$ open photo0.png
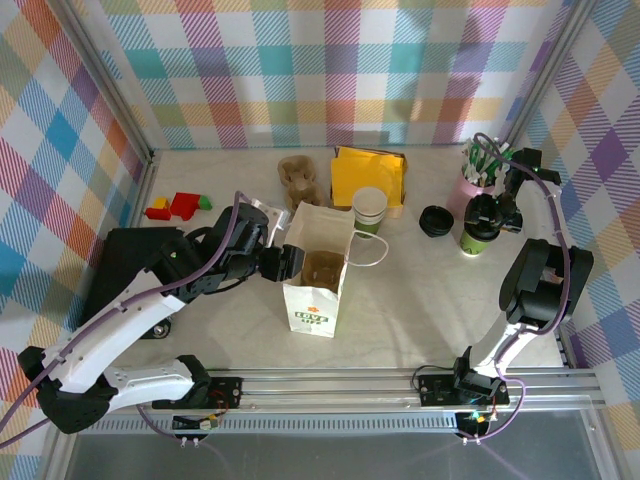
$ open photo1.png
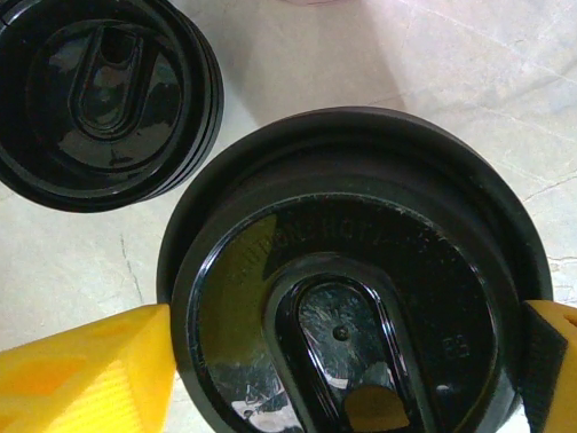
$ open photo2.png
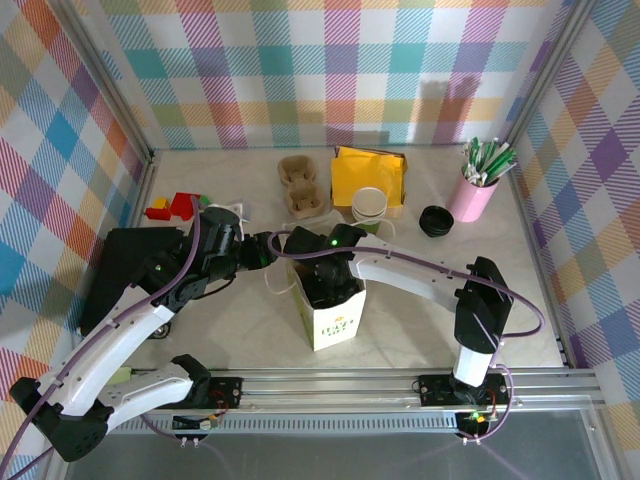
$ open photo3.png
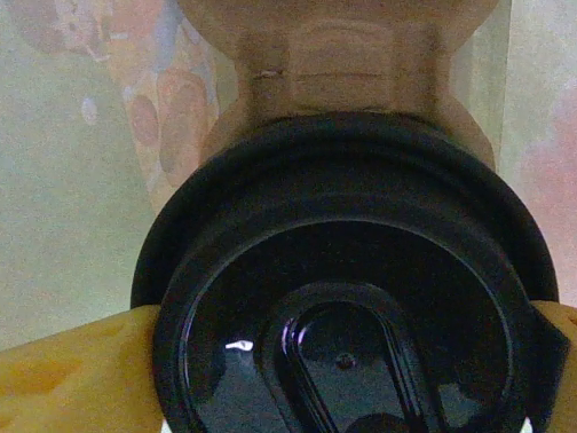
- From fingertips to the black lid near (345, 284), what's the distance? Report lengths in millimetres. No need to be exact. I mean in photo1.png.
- approximately 12mm
